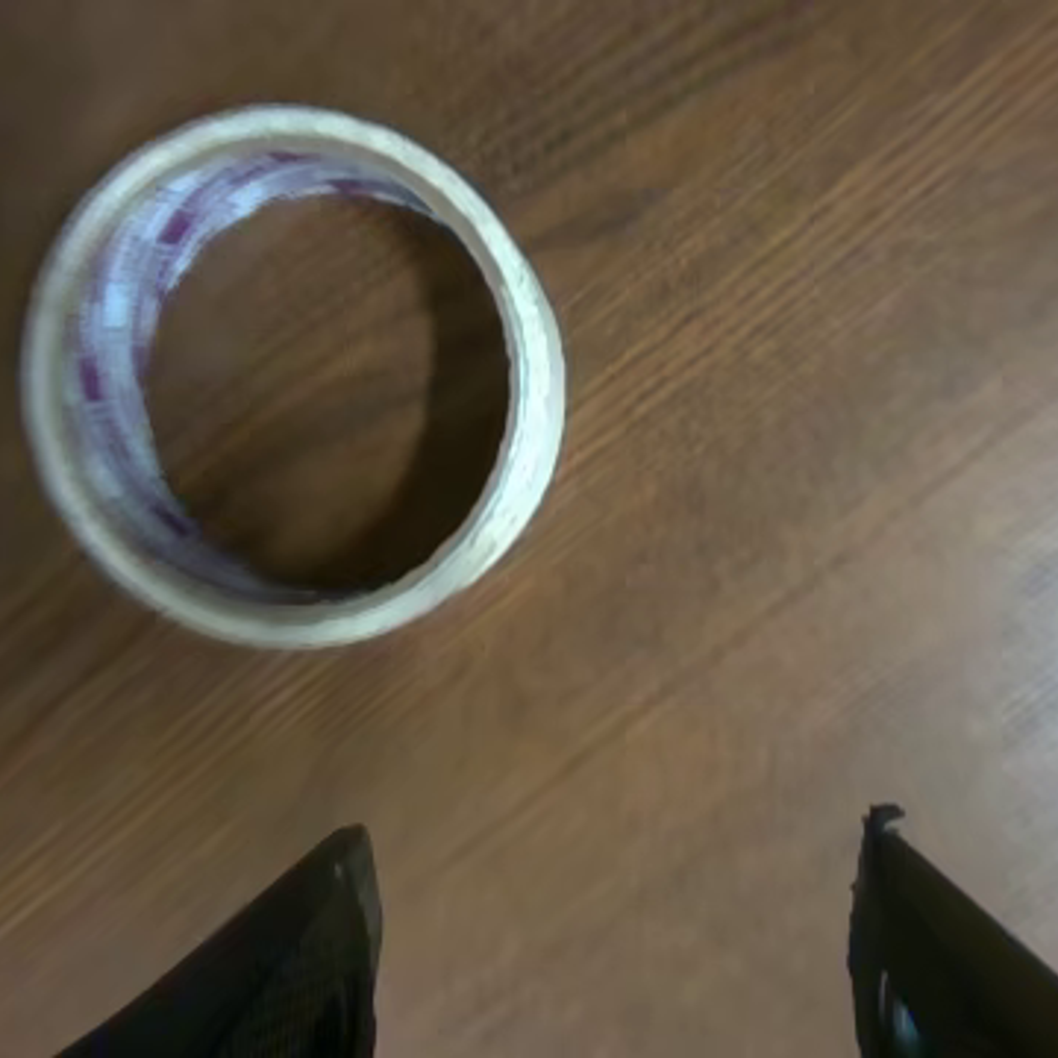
Input: In this picture, how far from the camera is the cream tape roll at <257, 157>?
Output: approx. 6.4 inches
Input: Could you tell me whether the cream tape roll at <257, 157> would fit into a gap 2.6 inches wide?
Output: no
